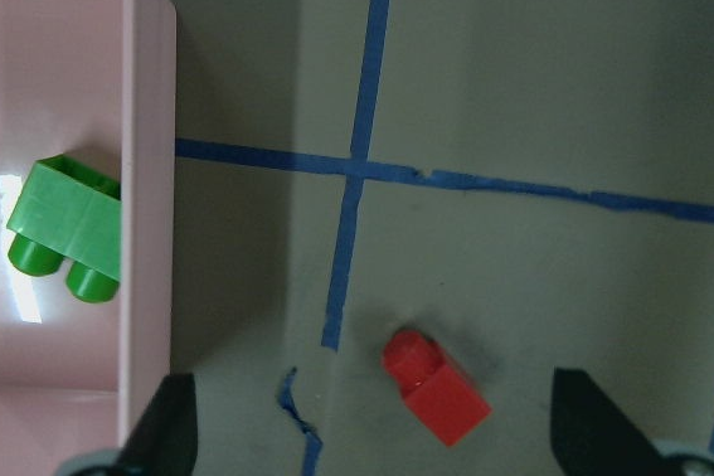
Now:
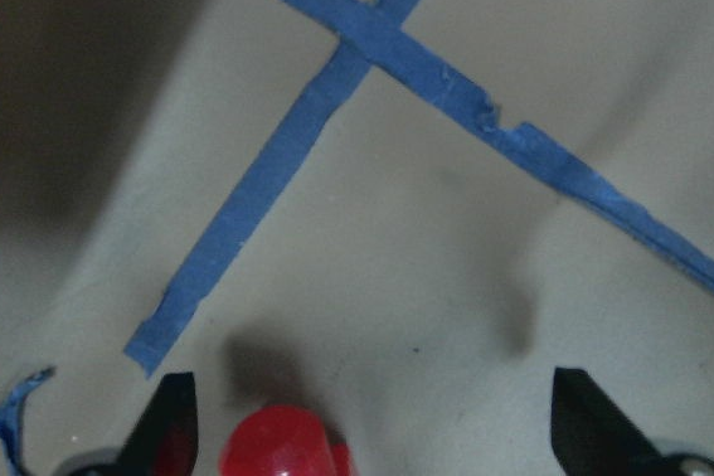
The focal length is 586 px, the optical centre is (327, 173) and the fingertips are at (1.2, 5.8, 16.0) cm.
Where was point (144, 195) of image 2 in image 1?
[300, 273]
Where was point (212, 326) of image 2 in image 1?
[352, 315]
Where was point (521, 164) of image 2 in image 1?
[442, 186]
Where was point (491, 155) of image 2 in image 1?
[428, 189]
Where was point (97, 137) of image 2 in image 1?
[272, 259]
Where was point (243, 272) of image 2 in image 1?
[354, 286]
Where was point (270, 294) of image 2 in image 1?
[369, 289]
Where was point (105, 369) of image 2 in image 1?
[316, 357]
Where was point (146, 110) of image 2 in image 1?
[286, 238]
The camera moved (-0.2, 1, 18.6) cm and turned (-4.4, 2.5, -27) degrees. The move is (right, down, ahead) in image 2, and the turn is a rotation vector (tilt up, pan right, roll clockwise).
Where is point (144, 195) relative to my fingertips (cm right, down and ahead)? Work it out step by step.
Match in image 1: (300, 273)
Lens distortion: small
Corrected for the turn = (300, 273) rotated by (4.4, -2.5, 27) degrees = (244, 200)
Shift in x = 244 − 144 = 100 px
Pixels from centre = 244 − 327 = -83 px
Depth = (focal length × move right − pixels from centre × move ahead) / shift = (586 × (-0.2) − (-83) × 18.6) / 100 = (-117.2 − (-1543.8)) / 100 = 1426.6 / 100 = 14.3 cm
Right of the camera = (x − centre x) × depth / focal length = (144 − 327) × 14.3 / 586 = -4.5 cm
Down from the camera = (y − centre y) × depth / focal length = (195 − 173) × 14.3 / 586 = 0.5 cm
Offset = (right, down, depth) − fingertips = (-4.5, 0.5, 14.3) − (1.2, 5.8, 16.0) = (-5.7, -5.3, -1.7) cm
If I closed now, would that point be between the fingertips? no
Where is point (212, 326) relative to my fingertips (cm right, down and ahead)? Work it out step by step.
Match in image 1: (352, 315)
Lens distortion: small
Corrected for the turn = (352, 315) rotated by (4.4, -2.5, 27) degrees = (271, 260)
Shift in y = 260 − 326 = -66 px
Pixels from centre = 260 − 173 = 87 px
Depth = (focal length × move down − pixels from centre × move ahead) / shift = (586 × 1 − 87 × 18.6) / (-66) = (586 − 1618.2) / (-66) = -1032.2 / (-66) = 15.6 cm
Right of the camera = (x − centre x) × depth / focal length = (212 − 327) × 15.6 / 586 = -3.1 cm
Down from the camera = (y − centre y) × depth / focal length = (326 − 173) × 15.6 / 586 = 4.1 cm
Offset = (right, down, depth) − fingertips = (-3.1, 4.1, 15.6) − (1.2, 5.8, 16.0) = (-4.3, -1.7, -0.4) cm
If I closed now, would that point be between the fingertips? no
